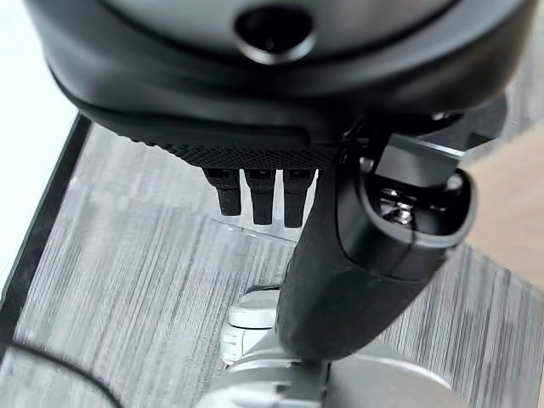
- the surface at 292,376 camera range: 11.7 centimetres
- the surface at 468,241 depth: 54.2 centimetres
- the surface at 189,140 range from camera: 6.4 centimetres
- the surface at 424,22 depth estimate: 4.3 centimetres
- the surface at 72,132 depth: 58.9 centimetres
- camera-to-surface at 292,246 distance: 56.3 centimetres
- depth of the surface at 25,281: 53.2 centimetres
